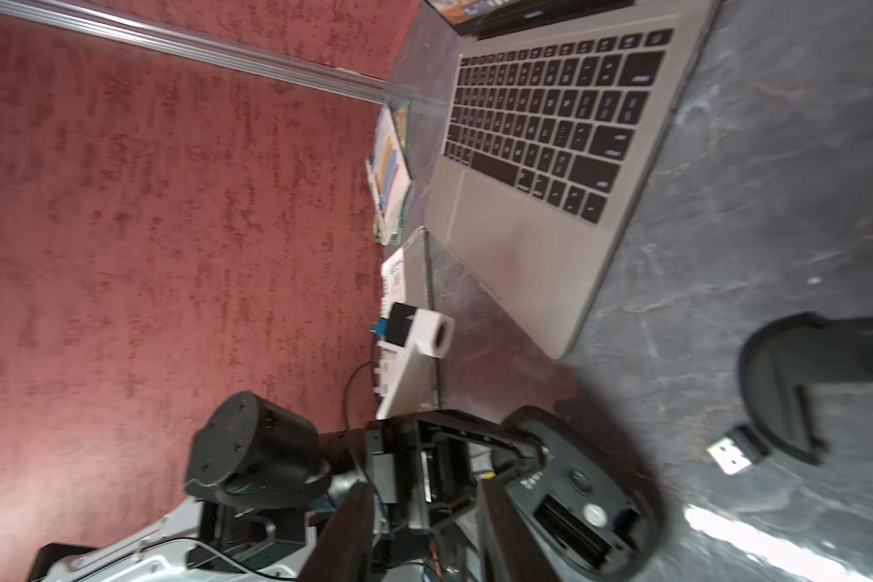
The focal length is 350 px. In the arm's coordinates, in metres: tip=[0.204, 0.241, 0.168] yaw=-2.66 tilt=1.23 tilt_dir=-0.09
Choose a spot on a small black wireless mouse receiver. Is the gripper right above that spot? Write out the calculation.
Small black wireless mouse receiver: at (736, 456)
Going straight down, the gripper lands at: (752, 436)
Error right in the picture ≈ -0.007 m
Error up in the picture ≈ -0.010 m
Picture right, in the arm's axes = (cos(yaw), sin(yaw)) = (cos(-2.66), sin(-2.66)) = (-0.886, -0.463)
Picture up, in the arm's axes = (-sin(yaw), cos(yaw)) = (0.463, -0.886)
Move = error right · picture right + error up · picture up = -0.007 · (-0.886, -0.463) + (-0.010) · (0.463, -0.886) = (0.002, 0.012) m
Target = tip + move = (0.204, 0.241) + (0.002, 0.012) = (0.206, 0.253) m
Length of the move = √(0.002² + 0.012²) = 0.012 m
Lined up (within 0.02 m)? 0.012 < 0.02, so yes
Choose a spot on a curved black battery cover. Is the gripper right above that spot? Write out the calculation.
Curved black battery cover: at (789, 386)
Going straight down, the gripper lands at: (752, 436)
Error right in the picture ≈ 0.016 m
Error up in the picture ≈ 0.024 m
Picture right, in the arm's axes = (cos(yaw), sin(yaw)) = (cos(-2.66), sin(-2.66)) = (-0.886, -0.463)
Picture up, in the arm's axes = (-sin(yaw), cos(yaw)) = (0.463, -0.886)
Move = error right · picture right + error up · picture up = 0.016 · (-0.886, -0.463) + 0.024 · (0.463, -0.886) = (-0.003, -0.029) m
Target = tip + move = (0.204, 0.241) + (-0.003, -0.029) = (0.201, 0.212) m
Length of the move = √((-0.003)² + (-0.029)²) = 0.029 m
Lined up (within 0.02 m)? 0.029 ≥ 0.02, so no
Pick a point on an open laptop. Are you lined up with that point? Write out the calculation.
Open laptop: at (532, 241)
Going straight down, the gripper lands at: (752, 436)
Error right in the picture ≈ -0.134 m
Error up in the picture ≈ 0.112 m
Picture right, in the arm's axes = (cos(yaw), sin(yaw)) = (cos(-2.66), sin(-2.66)) = (-0.886, -0.463)
Picture up, in the arm's axes = (-sin(yaw), cos(yaw)) = (0.463, -0.886)
Move = error right · picture right + error up · picture up = -0.134 · (-0.886, -0.463) + 0.112 · (0.463, -0.886) = (0.171, -0.037) m
Target = tip + move = (0.204, 0.241) + (0.171, -0.037) = (0.375, 0.204) m
Length of the move = √(0.171² + (-0.037)²) = 0.175 m
Lined up (within 0.02 m)? 0.175 ≥ 0.02, so no
